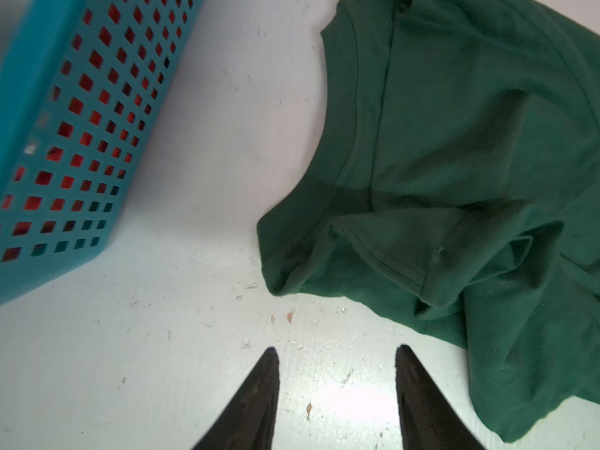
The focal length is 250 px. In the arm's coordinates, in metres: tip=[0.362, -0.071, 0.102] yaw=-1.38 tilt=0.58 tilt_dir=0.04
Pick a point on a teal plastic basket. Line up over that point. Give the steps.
Teal plastic basket: pixel (70, 110)
Where the gripper would land: (319, 308)
Error right in the picture ≈ -0.112 m
Error up in the picture ≈ 0.096 m
Picture right, in the arm's axes = (cos(yaw), sin(yaw)) = (cos(-1.38), sin(-1.38)) = (0.190, -0.982)
Picture up, in the arm's axes = (-sin(yaw), cos(yaw)) = (0.982, 0.190)
Move = error right × picture right + error up × picture up = -0.112 × (0.190, -0.982) + 0.096 × (0.982, 0.190) = (0.073, 0.128) m
Goal = tip + move = (0.362, -0.071) + (0.073, 0.128) = (0.435, 0.057) m
Length of the move = √(0.073² + 0.128²) = 0.147 m
Lined up already (within 0.02 m)? 0.147 ≥ 0.02, so no
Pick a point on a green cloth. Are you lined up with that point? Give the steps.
Green cloth: pixel (495, 242)
Where the gripper would land: (319, 308)
Error right in the picture ≈ 0.093 m
Error up in the picture ≈ 0.043 m
Picture right, in the arm's axes = (cos(yaw), sin(yaw)) = (cos(-1.38), sin(-1.38)) = (0.190, -0.982)
Picture up, in the arm's axes = (-sin(yaw), cos(yaw)) = (0.982, 0.190)
Move = error right × picture right + error up × picture up = 0.093 × (0.190, -0.982) + 0.043 × (0.982, 0.190) = (0.060, -0.083) m
Goal = tip + move = (0.362, -0.071) + (0.060, -0.083) = (0.422, -0.154) m
Length of the move = √(0.060² + (-0.083)²) = 0.102 m
Lined up (within 0.02 m)? 0.102 ≥ 0.02, so no
